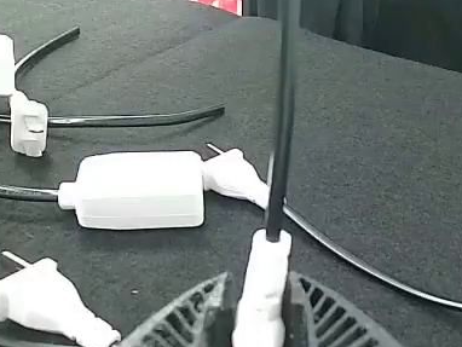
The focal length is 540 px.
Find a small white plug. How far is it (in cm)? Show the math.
Pixel: (35, 298)
Opposite edges: (36, 329), (57, 269)
Apparent size = √((57 - 36)² + (329 - 269)²) = 64 px
Real size ≈ 2.0 cm
Distance = focal length × real size / apparent size = 540 × 2.0 / 64 = 16.9 cm
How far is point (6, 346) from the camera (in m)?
0.17
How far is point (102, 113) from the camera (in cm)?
26.8
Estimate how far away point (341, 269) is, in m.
0.20
